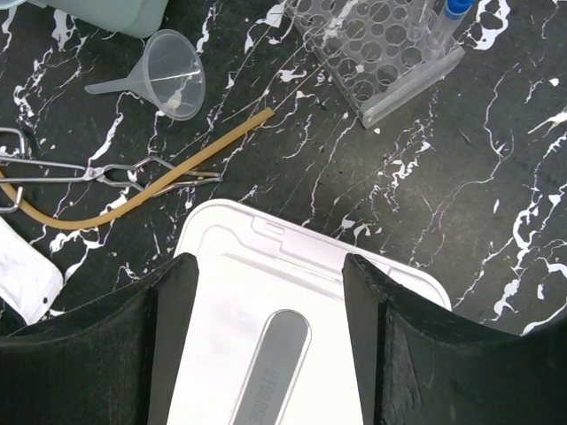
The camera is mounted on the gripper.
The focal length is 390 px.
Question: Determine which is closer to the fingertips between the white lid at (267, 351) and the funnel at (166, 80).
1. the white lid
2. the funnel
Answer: 1.

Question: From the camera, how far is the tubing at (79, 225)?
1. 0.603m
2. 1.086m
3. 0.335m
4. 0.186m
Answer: 3.

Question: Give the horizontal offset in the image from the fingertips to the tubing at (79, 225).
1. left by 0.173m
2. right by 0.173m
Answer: 1.

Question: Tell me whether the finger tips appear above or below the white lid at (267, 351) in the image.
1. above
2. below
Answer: 1.

